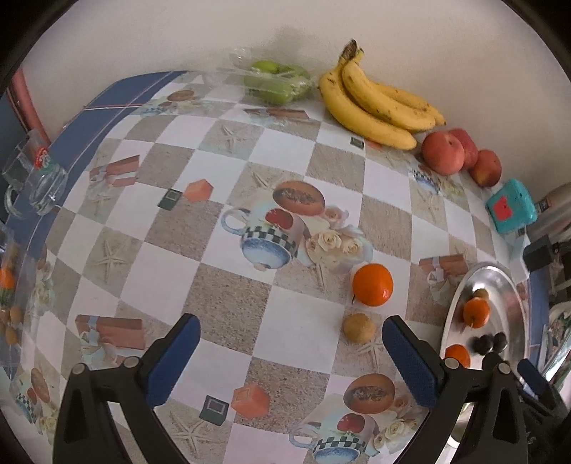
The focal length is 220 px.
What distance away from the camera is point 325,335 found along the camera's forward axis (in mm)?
170

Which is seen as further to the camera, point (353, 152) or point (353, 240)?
point (353, 152)

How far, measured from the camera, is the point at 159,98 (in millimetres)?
265

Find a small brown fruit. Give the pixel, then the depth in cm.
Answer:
(359, 327), 15.8 cm

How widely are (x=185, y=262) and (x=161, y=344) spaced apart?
0.372 feet

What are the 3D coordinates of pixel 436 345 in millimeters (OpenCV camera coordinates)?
(153, 98, 175)

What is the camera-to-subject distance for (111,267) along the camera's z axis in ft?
0.529

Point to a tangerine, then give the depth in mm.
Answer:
(372, 285), 162 mm

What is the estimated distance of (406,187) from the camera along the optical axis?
242 millimetres

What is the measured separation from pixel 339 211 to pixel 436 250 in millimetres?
128

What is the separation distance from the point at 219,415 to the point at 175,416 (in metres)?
0.040

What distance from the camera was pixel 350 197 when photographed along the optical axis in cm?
22.2

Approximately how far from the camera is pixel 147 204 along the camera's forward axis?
0.190 m

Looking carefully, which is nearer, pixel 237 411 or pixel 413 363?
pixel 413 363

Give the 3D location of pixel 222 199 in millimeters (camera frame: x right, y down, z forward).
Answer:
(-65, -50, 203)

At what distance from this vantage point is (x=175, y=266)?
17.3cm

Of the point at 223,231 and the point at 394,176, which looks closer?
the point at 223,231

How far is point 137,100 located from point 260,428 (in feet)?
1.698

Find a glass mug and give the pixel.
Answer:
[34,178]

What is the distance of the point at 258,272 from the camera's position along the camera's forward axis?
0.599ft
